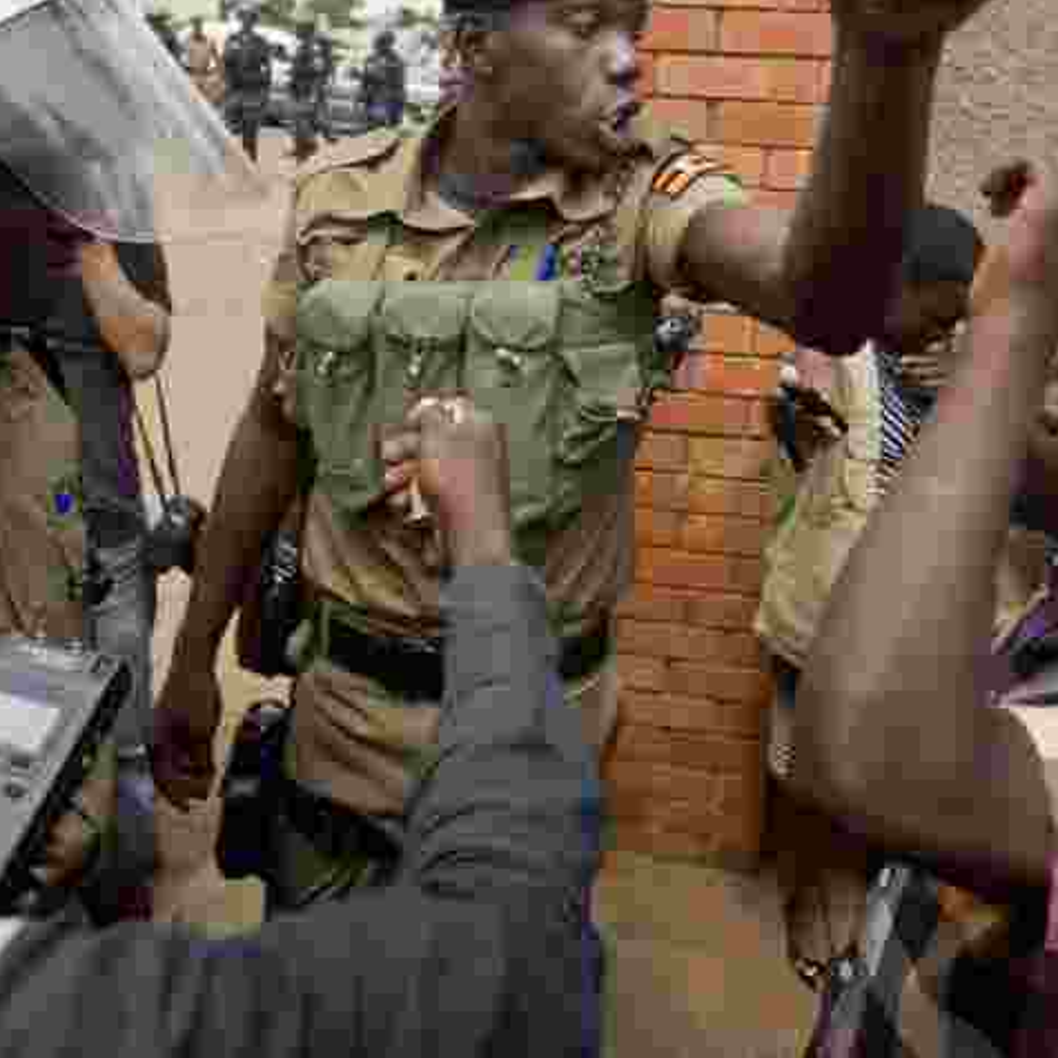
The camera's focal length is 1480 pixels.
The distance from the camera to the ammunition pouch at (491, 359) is 1.32 m.
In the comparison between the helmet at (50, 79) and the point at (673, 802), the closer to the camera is the helmet at (50, 79).
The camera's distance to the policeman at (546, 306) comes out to 1.32 m.
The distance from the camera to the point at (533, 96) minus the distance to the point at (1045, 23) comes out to -0.64 m.
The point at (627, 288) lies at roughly 1.32 m from the camera.
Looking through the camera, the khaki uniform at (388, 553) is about 1.35 m away.
